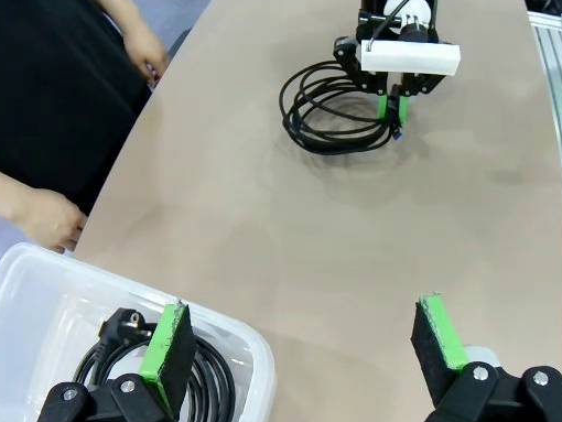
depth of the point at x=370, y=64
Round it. 29 cm
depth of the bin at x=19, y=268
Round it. 38 cm
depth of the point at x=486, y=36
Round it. 51 cm
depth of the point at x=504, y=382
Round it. 9 cm
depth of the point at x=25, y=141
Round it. 52 cm
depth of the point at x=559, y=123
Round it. 58 cm
